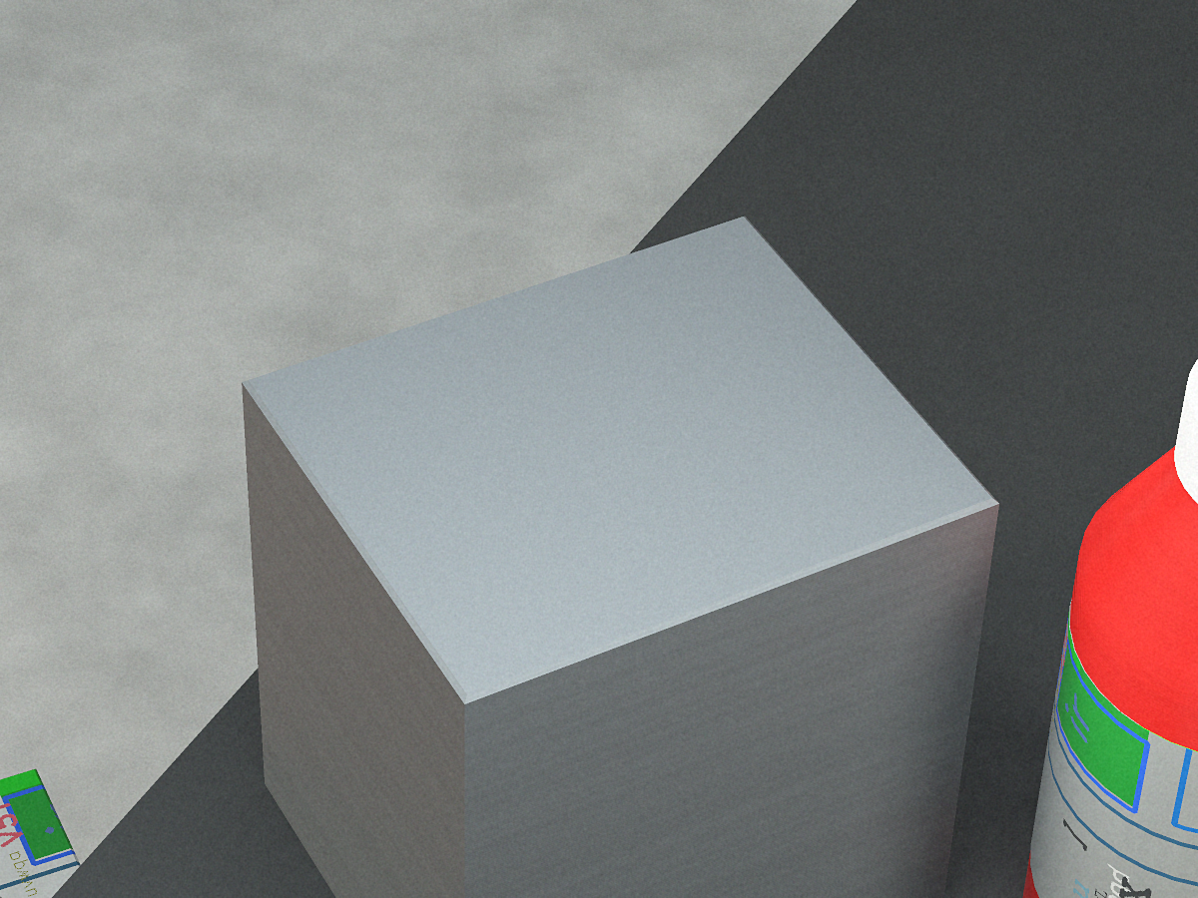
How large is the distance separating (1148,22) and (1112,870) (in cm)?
27.5

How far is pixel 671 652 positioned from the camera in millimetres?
512

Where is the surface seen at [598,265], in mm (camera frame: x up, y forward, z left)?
(29, 564, 0)

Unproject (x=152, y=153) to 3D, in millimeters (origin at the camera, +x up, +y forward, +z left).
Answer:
(124, 1512, 188)

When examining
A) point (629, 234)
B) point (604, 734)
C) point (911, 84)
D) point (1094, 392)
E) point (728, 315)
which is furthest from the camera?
point (629, 234)

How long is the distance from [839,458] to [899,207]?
0.20 metres

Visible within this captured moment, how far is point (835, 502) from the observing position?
527 mm

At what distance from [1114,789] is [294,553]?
129 mm

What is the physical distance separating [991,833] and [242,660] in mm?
723

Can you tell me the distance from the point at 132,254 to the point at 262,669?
0.90 m

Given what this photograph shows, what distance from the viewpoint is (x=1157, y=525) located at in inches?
20.44

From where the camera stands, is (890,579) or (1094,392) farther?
(1094,392)

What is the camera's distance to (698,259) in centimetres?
56.6

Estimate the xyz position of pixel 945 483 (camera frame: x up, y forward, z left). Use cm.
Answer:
(-0.5, 53.0, -5.1)

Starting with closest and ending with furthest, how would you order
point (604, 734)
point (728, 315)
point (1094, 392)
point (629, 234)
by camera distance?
point (604, 734)
point (728, 315)
point (1094, 392)
point (629, 234)

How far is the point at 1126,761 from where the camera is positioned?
533 mm

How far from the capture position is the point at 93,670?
1.29 metres

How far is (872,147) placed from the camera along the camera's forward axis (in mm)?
738

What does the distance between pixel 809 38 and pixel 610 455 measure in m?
1.07

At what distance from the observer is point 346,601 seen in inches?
20.89

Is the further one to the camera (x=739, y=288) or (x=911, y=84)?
(x=911, y=84)

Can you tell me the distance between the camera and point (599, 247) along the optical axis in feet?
4.83
